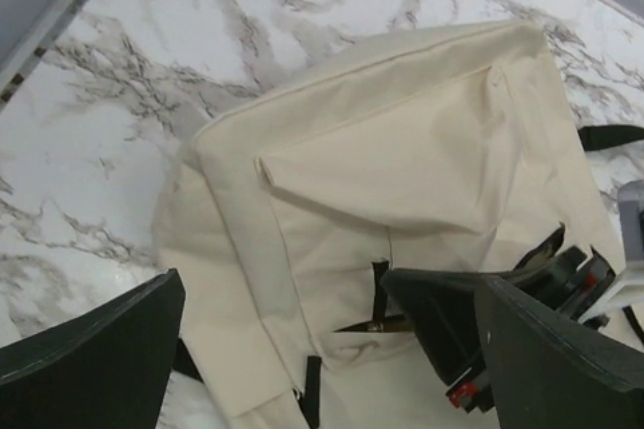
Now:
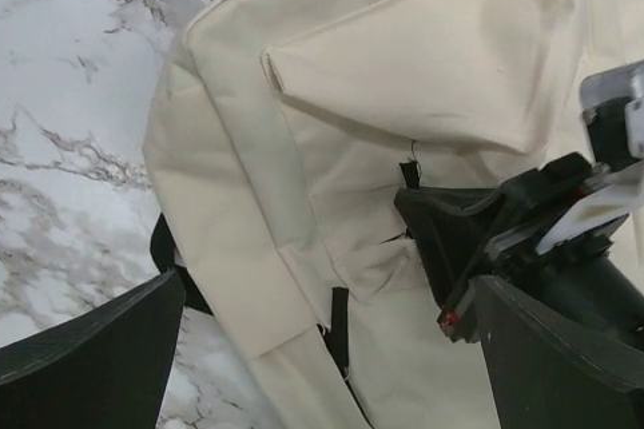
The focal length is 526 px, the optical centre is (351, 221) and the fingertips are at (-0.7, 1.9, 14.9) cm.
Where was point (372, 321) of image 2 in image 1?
[342, 389]
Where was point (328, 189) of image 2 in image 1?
[308, 269]
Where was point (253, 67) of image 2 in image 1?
[247, 167]
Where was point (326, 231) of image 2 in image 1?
[306, 306]
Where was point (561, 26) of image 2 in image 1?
[498, 136]
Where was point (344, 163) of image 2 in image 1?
[323, 247]
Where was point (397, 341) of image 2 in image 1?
[364, 409]
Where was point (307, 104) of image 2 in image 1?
[293, 195]
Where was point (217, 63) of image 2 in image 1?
[217, 163]
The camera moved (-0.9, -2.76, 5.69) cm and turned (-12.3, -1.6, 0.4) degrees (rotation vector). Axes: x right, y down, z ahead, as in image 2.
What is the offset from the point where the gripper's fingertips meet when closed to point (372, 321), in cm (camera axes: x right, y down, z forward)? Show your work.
Same point in image 1: (342, 389)
Lens distortion: small
Corrected for the turn = (342, 389) rotated by (12.3, 1.6, -0.4) degrees = (358, 271)
Parallax in y = 271 - 321 = -50 px
Pixels from centre = 271 - 221 = 50 px
Depth = (focal length * move down - pixels from centre * move ahead) / parallax = (526 * (-2.76) - 50 * 5.69) / (-50) = (-1451.76 - 284.5) / (-50) = -1736.26 / (-50) = 34.7 cm
Right of the camera = (x - centre x) * depth / focal length = (372 - 351) * 34.7 / 526 = 1.4 cm
Down from the camera = (y - centre y) * depth / focal length = (321 - 221) * 34.7 / 526 = 6.6 cm
Offset = (right, down, depth) - fingertips = (1.4, 6.6, 34.7) - (-0.7, 1.9, 14.9) = (2.1, 4.7, 19.8) cm
Is that point where the fingertips would close? no
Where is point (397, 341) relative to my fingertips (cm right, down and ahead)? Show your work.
Same point in image 1: (364, 409)
Lens distortion: small
Corrected for the turn = (364, 409) rotated by (12.3, 1.6, -0.4) degrees = (379, 289)
Parallax in y = 289 - 341 = -52 px
Pixels from centre = 289 - 221 = 68 px
Depth = (focal length * move down - pixels from centre * move ahead) / parallax = (526 * (-2.76) - 68 * 5.69) / (-52) = (-1451.76 - 386.92) / (-52) = -1838.68 / (-52) = 35.4 cm
Right of the camera = (x - centre x) * depth / focal length = (397 - 351) * 35.4 / 526 = 3.1 cm
Down from the camera = (y - centre y) * depth / focal length = (341 - 221) * 35.4 / 526 = 8.1 cm
Offset = (right, down, depth) - fingertips = (3.1, 8.1, 35.4) - (-0.7, 1.9, 14.9) = (3.8, 6.2, 20.5) cm
Is that point where the fingertips would close? no
